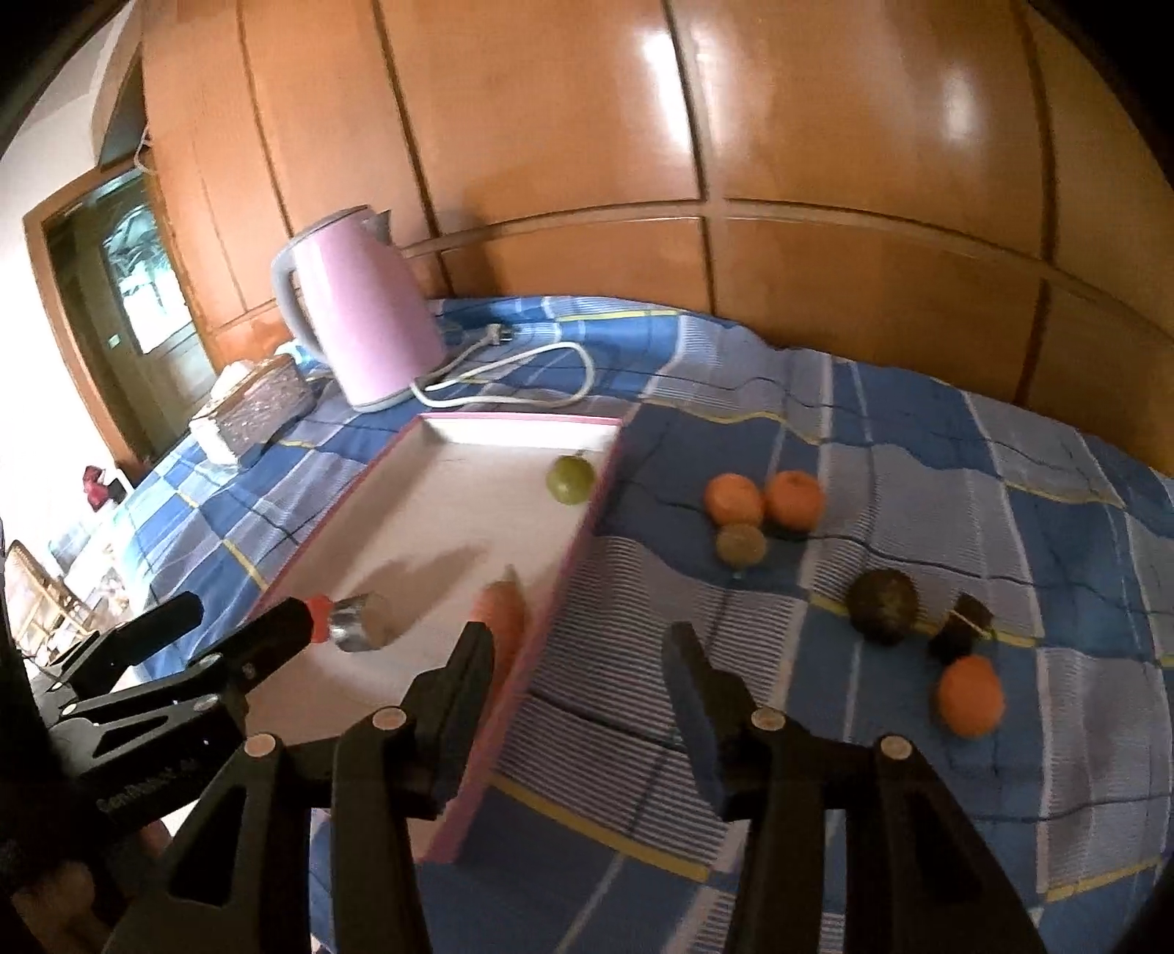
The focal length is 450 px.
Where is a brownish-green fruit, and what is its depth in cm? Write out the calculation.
Location: (742, 544)
Endpoints: (741, 523), (741, 570)
Size in pixels = 570 − 523 = 47 px
Physical size ≈ 2.7 cm
Distance from the camera = focal length × physical size / size in pixels = 450 × 2.7 / 47 = 25.9 cm
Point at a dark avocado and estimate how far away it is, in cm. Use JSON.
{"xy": [883, 605], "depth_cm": 18.8}
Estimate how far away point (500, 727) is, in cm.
17.9
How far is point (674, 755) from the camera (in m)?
0.165
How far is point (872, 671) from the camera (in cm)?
18.4
